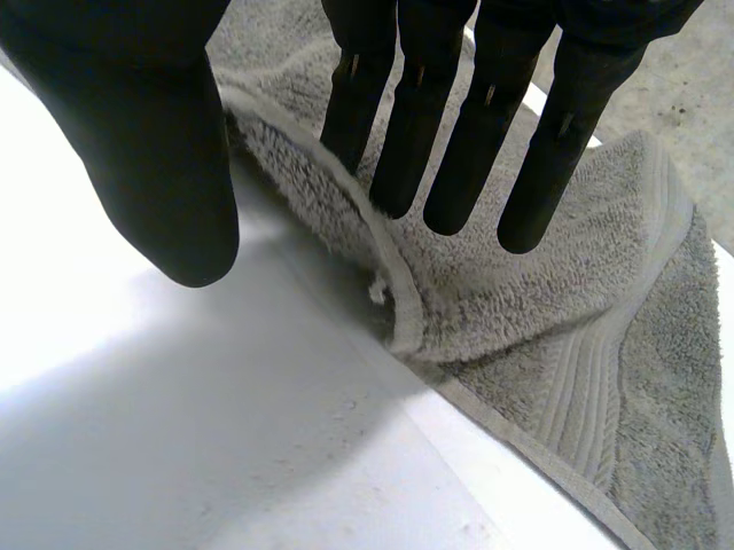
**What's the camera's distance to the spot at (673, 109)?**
51.6 centimetres.

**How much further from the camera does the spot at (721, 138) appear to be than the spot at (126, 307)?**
Something like 32.8 centimetres.

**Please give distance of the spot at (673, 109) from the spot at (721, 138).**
Straight line: 5.9 centimetres.

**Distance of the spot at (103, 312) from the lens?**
I'd estimate 16.5 centimetres.

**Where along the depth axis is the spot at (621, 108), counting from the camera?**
The spot at (621, 108) sits about 54.7 centimetres away.

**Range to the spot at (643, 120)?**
It's about 53.6 centimetres away.

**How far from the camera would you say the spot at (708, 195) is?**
51.8 centimetres from the camera.

